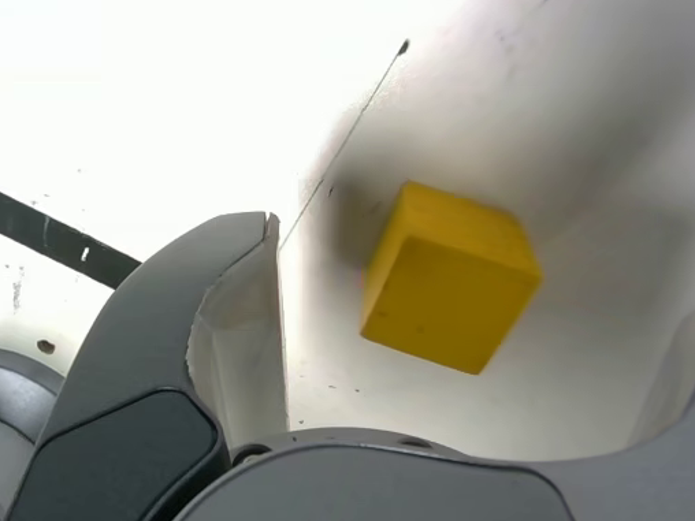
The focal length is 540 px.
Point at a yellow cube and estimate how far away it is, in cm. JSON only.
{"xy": [454, 272], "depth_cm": 15.0}
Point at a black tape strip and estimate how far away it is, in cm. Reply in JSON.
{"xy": [19, 222], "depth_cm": 21.8}
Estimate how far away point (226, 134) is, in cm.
18.3
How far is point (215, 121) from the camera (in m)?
0.181
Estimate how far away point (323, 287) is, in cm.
20.8
